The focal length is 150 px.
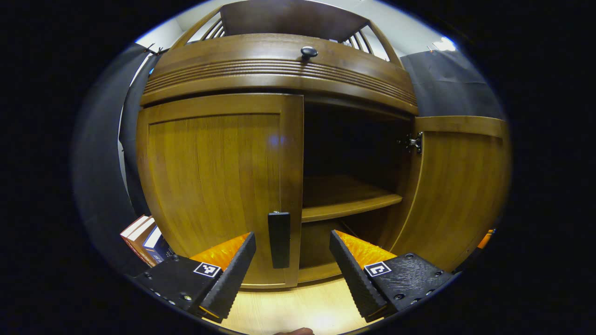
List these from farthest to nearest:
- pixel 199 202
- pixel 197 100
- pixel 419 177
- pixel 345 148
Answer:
pixel 345 148, pixel 419 177, pixel 199 202, pixel 197 100

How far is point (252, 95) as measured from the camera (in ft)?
0.517

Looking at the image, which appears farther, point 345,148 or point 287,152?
point 345,148

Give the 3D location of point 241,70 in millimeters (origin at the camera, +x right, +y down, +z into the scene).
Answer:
(-72, -143, 143)

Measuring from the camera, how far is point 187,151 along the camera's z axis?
0.154 meters

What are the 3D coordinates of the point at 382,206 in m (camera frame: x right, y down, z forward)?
(0.177, 0.087, 0.261)

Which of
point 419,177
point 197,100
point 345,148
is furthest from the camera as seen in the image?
point 345,148

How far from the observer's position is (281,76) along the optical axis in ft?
0.525

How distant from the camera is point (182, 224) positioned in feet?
0.579

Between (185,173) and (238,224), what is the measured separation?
0.119 m

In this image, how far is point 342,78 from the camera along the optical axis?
183mm

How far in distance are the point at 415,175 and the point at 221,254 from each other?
14.11 inches

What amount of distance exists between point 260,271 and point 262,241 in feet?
0.387

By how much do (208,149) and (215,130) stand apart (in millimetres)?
29

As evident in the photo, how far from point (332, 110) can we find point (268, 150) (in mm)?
151

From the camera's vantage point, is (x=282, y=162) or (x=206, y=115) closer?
(x=206, y=115)

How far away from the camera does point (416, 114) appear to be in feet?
0.748

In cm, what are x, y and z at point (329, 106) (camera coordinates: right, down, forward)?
(5.2, -11.2, 21.5)

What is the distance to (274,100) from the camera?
168mm

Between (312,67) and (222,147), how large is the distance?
0.584ft

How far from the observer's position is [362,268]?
0.235 ft

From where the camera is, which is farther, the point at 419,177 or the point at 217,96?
the point at 419,177

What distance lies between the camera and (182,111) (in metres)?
0.134
